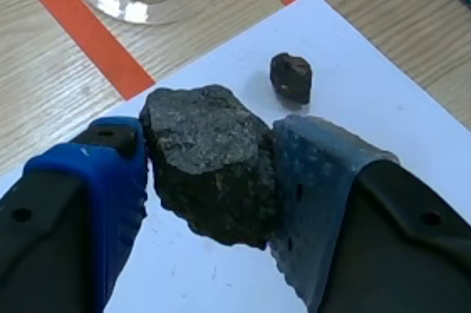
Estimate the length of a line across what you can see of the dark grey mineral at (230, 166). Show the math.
Actual size ≈ 2.3 cm
Edges: (155, 174), (273, 163)
Size in the image = √((273 − 155)² + (174 − 163)²) = 119 px
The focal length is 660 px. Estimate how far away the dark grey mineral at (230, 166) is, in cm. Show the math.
Depth = focal length × actual size / size in the image = 660 × 2.3 / 119 = 12.8 cm
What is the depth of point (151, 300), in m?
0.289
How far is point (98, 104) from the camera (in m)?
0.339
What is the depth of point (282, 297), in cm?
29.3
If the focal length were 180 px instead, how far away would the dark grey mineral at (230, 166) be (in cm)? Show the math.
Depth = focal length × actual size / size in the image = 180 × 2.3 / 119 = 3.5 cm
